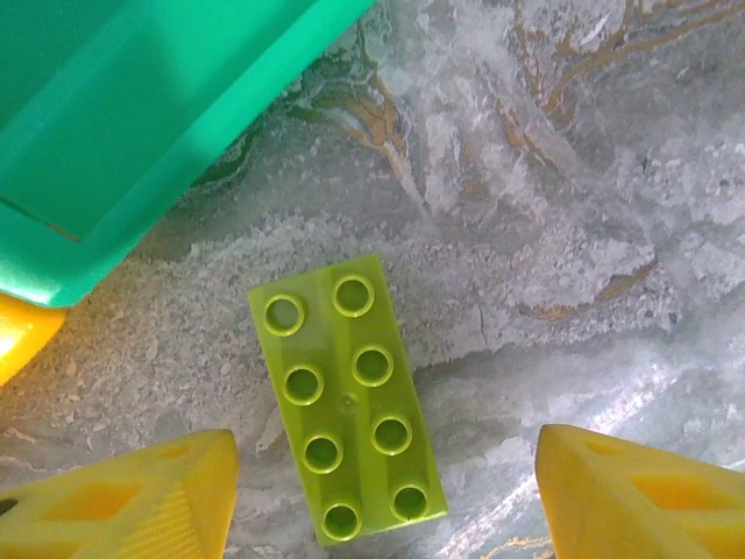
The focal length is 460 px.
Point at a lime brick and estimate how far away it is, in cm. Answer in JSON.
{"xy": [346, 431], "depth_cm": 10.7}
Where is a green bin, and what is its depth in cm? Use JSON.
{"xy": [116, 117], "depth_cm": 8.1}
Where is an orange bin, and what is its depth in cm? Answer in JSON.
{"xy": [14, 332], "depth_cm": 8.9}
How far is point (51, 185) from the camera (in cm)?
8.0
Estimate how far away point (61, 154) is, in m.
0.079
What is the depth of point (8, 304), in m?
0.086
